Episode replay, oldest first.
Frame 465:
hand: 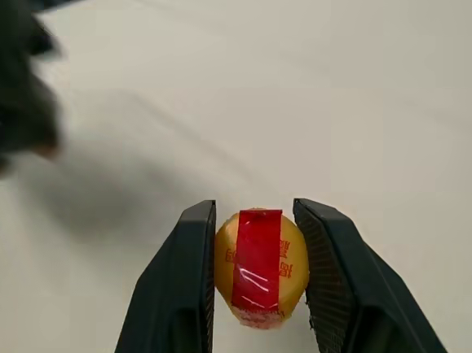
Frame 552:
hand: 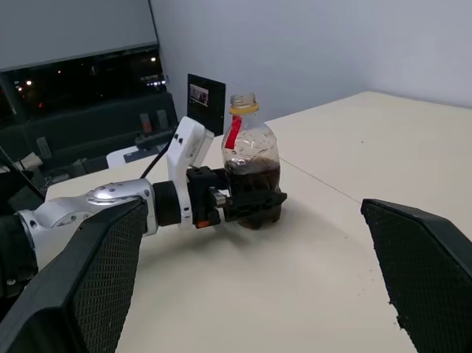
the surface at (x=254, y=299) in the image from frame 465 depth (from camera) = 2.9 inches
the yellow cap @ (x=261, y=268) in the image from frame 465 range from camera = 3.0 inches
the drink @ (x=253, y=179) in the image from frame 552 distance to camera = 13.8 inches
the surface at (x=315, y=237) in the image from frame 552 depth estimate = 14.2 inches
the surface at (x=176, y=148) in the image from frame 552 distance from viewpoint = 13.1 inches
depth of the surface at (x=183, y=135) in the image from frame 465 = 10.3 inches
